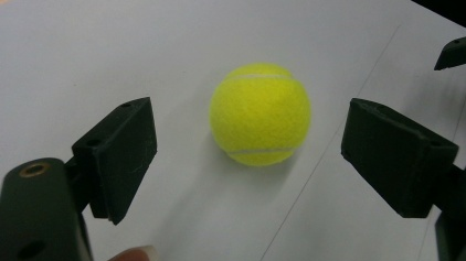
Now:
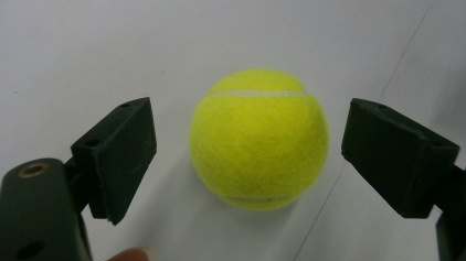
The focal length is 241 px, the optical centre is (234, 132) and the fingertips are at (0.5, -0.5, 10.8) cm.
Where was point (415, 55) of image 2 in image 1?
[387, 62]
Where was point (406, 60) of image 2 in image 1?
[380, 65]
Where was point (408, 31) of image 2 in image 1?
[381, 43]
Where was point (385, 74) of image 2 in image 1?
[362, 77]
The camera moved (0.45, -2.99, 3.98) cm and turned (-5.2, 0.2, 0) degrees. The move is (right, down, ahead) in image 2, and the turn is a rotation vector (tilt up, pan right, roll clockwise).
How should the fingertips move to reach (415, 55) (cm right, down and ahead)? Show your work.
In image 1: (387, 62)
Lens distortion: small
Without the rotation = (387, 62) rotated by (5.2, -0.2, 0) degrees = (391, 38)
Disparity in x = 391 - 415 = -24 px
Pixels from centre = 391 - 234 = 157 px
Depth = (focal length · move right - pixels from centre · move ahead) / disparity = (241 · 0.45 - 157 · 3.98) / (-24) = (108.45 - 624.86) / (-24) = -516.41 / (-24) = 21.5 cm
Right of the camera ≈ 16.4 cm
Down from the camera ≈ -7.0 cm
Offset = (right, down, depth) - fingertips = (16.4, -7.0, 21.5) - (0.5, -0.5, 10.8) = (15.9, -6.5, 10.7) cm
Is that point where the fingertips would close? no
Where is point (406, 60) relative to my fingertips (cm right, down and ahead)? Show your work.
In image 1: (380, 65)
Lens distortion: small
Without the rotation = (380, 65) rotated by (5.2, -0.2, 0) degrees = (383, 41)
Disparity in x = 383 - 406 = -23 px
Pixels from centre = 383 - 234 = 149 px
Depth = (focal length · move right - pixels from centre · move ahead) / disparity = (241 · 0.45 - 149 · 3.98) / (-23) = (108.45 - 593.02) / (-23) = -484.57 / (-23) = 21.1 cm
Right of the camera ≈ 15.4 cm
Down from the camera ≈ -6.4 cm
Offset = (right, down, depth) - fingertips = (15.4, -6.4, 21.1) - (0.5, -0.5, 10.8) = (14.9, -5.9, 10.3) cm
Is that point where the fingertips would close? no
